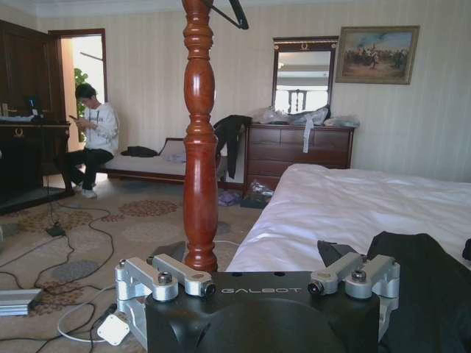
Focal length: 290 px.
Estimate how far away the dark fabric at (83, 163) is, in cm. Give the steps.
Real size ≈ 43.6 cm
Opposite edges: (72, 181), (93, 149)
Size in the image = √((93 − 72)² + (181 − 149)²) = 38 px
Depth = focal length × real size ÷ size in the image = 290 × 43.6 ÷ 38 = 332.7 cm
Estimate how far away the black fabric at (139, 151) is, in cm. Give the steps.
Real size ≈ 42.0 cm
Opposite edges: (126, 150), (157, 153)
Size in the image = √((157 − 126)² + (153 − 150)²) = 31 px
Depth = focal length × real size ÷ size in the image = 290 × 42.0 ÷ 31 = 392.9 cm
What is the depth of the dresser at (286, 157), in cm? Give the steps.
Real size ≈ 112.6 cm
Opposite edges: (246, 156), (349, 160)
Size in the image = √((349 − 246)² + (160 − 156)²) = 103 px
Depth = focal length × real size ÷ size in the image = 290 × 112.6 ÷ 103 = 317.0 cm
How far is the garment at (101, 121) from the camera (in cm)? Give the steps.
Real size ≈ 50.3 cm
Opposite edges: (101, 104), (102, 148)
Size in the image = √((102 − 101)² + (148 − 104)²) = 44 px
Depth = focal length × real size ÷ size in the image = 290 × 50.3 ÷ 44 = 331.5 cm
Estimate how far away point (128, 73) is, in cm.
397.8
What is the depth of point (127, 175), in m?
3.39
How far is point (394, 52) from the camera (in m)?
3.20
